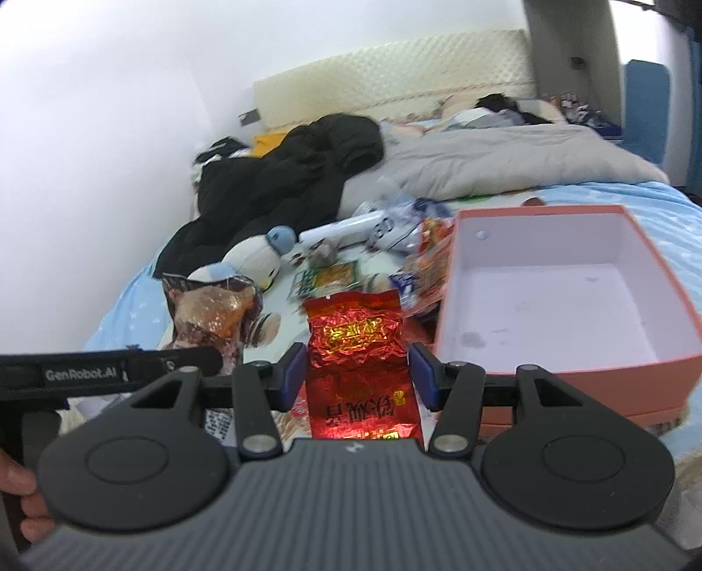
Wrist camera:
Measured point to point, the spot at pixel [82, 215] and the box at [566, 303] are 169.4 centimetres apart.
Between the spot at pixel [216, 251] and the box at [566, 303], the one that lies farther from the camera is the spot at pixel [216, 251].
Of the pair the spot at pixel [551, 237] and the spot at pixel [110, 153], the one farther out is the spot at pixel [110, 153].
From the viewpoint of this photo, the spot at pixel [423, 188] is 81.9 centimetres away.
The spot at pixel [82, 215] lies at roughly 105.1 centimetres from the camera.
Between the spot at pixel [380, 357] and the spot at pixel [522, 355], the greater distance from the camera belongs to the spot at pixel [522, 355].
